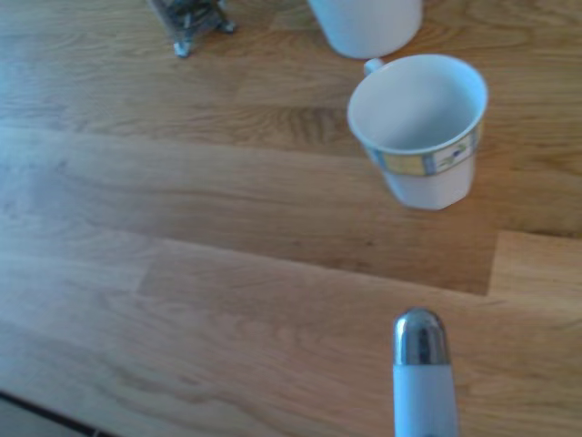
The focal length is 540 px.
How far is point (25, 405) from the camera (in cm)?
38.7
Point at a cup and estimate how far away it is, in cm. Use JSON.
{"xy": [424, 127], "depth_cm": 39.9}
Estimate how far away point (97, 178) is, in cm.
50.0
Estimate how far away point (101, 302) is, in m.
0.418
